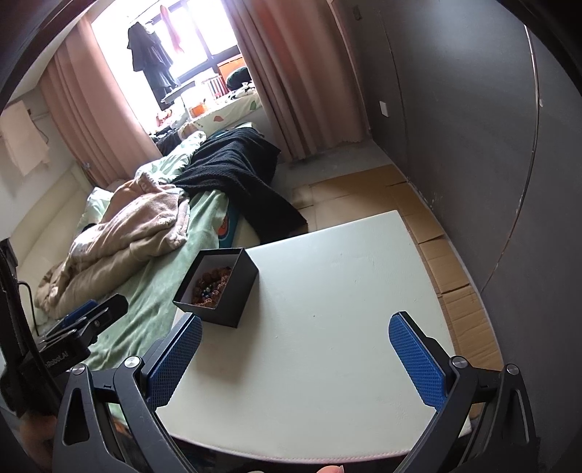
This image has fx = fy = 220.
Checking: how far is the spot at (288, 395) from my camera right now? I need it in millimetres. Answer: about 227 mm
I'm trying to tell which is farther from the camera, the spot at (240, 273) or the spot at (308, 392). Answer: the spot at (240, 273)
Can you tell how far the spot at (124, 114) is from the camera? I need it in millimetres. Answer: about 1162 mm
Please report the distance between the lens and the spot at (290, 79). I need it in millimetres. Answer: about 1159 mm
Estimate how far from the lens the spot at (122, 290) is. I need it in millimetres. Answer: about 508 mm
distance from camera to the spot at (105, 234)? I need it in millimetres. Answer: about 548 mm
What is the distance between the spot at (240, 273) and the spot at (122, 290), measured point to point? I need it in millimetres. Answer: about 463 mm
